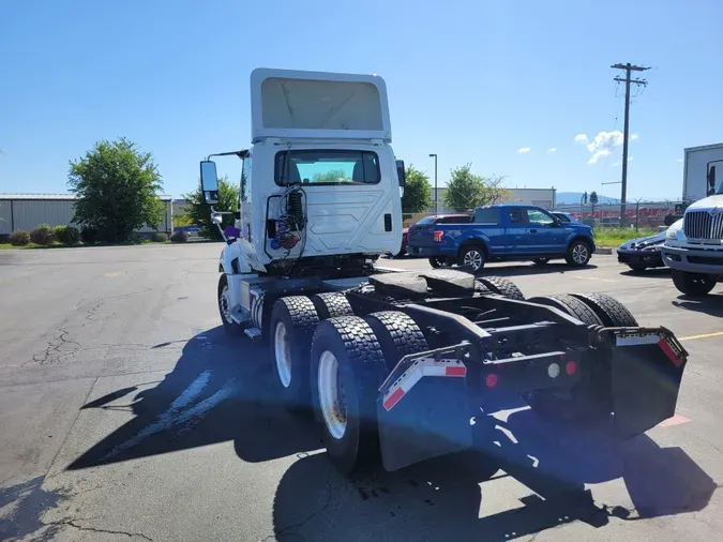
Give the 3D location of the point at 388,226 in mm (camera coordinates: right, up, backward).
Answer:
(345, 573, -7254)

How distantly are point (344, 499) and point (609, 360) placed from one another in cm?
190

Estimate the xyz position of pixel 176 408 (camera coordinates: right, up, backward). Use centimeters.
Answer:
(-173, -129, -526)

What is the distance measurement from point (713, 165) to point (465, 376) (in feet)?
36.0

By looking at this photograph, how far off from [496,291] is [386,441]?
2.63m

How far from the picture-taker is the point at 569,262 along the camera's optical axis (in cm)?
1753

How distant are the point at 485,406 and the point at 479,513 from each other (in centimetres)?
70

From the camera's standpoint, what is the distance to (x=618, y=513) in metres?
3.22

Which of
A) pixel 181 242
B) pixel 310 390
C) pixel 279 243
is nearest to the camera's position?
pixel 310 390

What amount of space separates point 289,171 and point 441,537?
15.6 feet

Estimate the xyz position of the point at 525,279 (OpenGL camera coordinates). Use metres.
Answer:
(4.27, -0.21, -14.66)

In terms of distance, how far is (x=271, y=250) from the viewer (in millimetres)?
6781

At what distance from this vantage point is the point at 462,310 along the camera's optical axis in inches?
191

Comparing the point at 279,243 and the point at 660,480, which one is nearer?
the point at 660,480

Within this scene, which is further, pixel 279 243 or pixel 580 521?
pixel 279 243

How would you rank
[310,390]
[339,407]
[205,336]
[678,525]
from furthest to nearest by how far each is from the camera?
1. [205,336]
2. [310,390]
3. [339,407]
4. [678,525]

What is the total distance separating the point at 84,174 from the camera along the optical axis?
49188 mm

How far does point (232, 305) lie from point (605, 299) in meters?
5.01

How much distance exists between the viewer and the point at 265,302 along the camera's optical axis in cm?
614

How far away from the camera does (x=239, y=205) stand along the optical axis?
8031mm

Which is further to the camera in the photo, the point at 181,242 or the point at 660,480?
the point at 181,242

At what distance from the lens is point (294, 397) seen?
5035 millimetres

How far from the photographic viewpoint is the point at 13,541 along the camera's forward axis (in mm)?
3096
